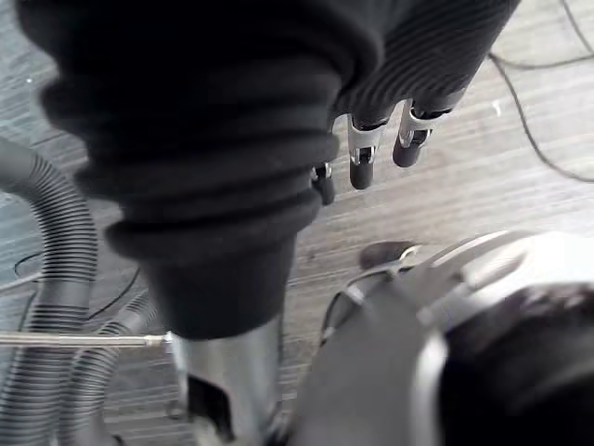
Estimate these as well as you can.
Of the pair the spot at pixel 316,406 and the spot at pixel 380,285, the one farther out is the spot at pixel 380,285.
The range from the camera to the spot at pixel 397,189 is 57.2 cm.
Going straight from the spot at pixel 316,406 to the spot at pixel 352,330 covers 4.1 cm.
The nearer to the camera, of the spot at pixel 500,66 and the spot at pixel 232,348, is the spot at pixel 232,348.
